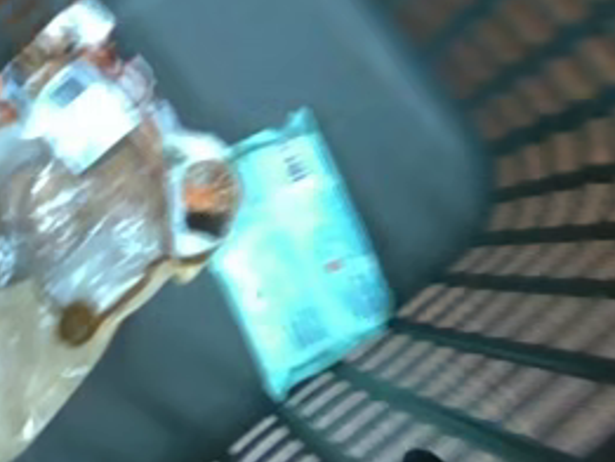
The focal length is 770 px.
the spot at pixel <128, 345> depth estimate: 0.39 meters
the spot at pixel <552, 378> z distance from camera: 0.26 meters
the spot at pixel <215, 17> camera depth: 0.43 meters
nearer item, the spot at pixel <481, 359> vs the spot at pixel <154, 373>: The spot at pixel <481, 359>
Euclidean distance the spot at pixel <345, 177> to the spot at pixel <128, 345>: 0.15 meters
true distance the spot at pixel <552, 378> to the spot at pixel <481, 359>: 0.04 meters
